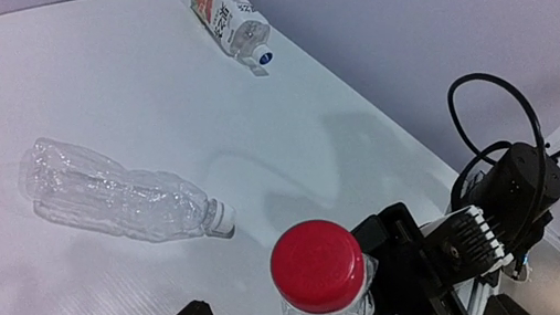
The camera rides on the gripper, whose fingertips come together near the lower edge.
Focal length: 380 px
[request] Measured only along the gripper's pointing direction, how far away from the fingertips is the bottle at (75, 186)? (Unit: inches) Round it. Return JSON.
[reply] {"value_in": 7}
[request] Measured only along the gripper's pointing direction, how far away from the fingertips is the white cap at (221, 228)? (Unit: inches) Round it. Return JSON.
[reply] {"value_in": 9}
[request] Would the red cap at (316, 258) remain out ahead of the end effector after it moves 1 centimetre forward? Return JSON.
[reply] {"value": true}
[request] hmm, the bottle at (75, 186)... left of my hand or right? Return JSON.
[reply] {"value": "left"}
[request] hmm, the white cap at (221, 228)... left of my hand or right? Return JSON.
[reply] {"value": "left"}
